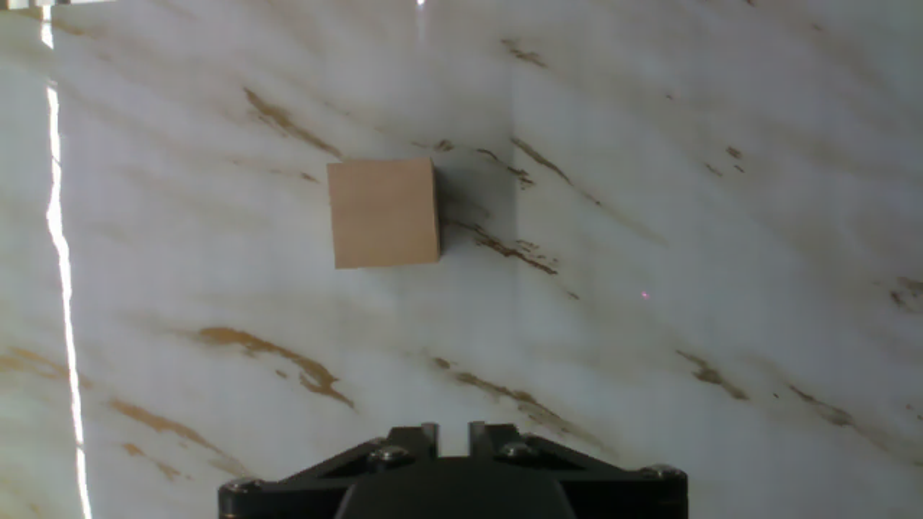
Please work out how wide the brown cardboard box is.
Roughly 56 millimeters.
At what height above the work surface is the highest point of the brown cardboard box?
It reaches 58 millimeters.
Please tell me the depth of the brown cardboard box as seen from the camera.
I'd say 354 millimeters.
